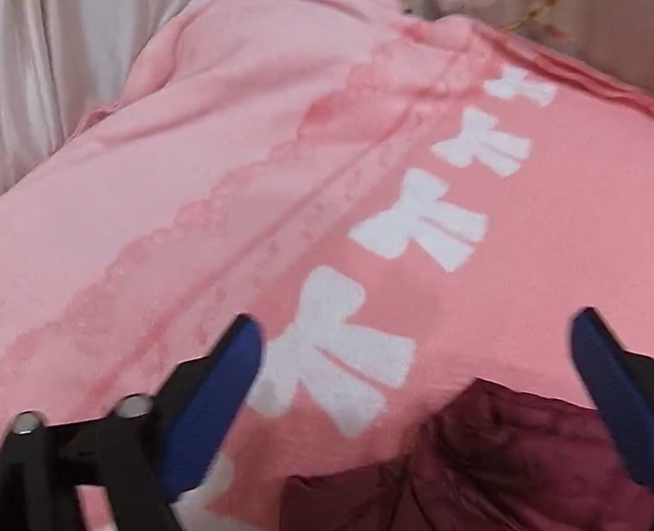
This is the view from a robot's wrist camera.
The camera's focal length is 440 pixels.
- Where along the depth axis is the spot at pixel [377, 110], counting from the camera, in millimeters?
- 424 millimeters, roughly.
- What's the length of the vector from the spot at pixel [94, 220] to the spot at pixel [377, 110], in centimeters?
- Close to 29.5 centimeters.
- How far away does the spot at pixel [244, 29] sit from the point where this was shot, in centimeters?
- 44.7 centimeters or so.
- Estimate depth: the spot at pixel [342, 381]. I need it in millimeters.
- Approximately 253 millimeters.
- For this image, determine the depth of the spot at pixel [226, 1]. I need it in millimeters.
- Approximately 482 millimeters.
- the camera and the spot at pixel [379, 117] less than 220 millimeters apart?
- No.
